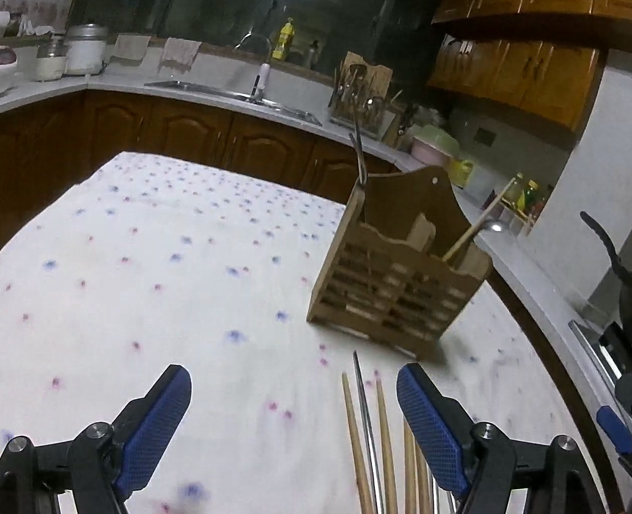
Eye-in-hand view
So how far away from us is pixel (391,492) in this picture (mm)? 180 millimeters.
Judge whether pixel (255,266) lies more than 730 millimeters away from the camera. No.
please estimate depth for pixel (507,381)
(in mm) 348 millimeters.
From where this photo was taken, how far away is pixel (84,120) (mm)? 1018 millimeters.
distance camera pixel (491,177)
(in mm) 1117 millimeters.
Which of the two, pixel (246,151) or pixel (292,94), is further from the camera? Pixel (292,94).
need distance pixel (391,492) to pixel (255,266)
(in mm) 273 millimeters.
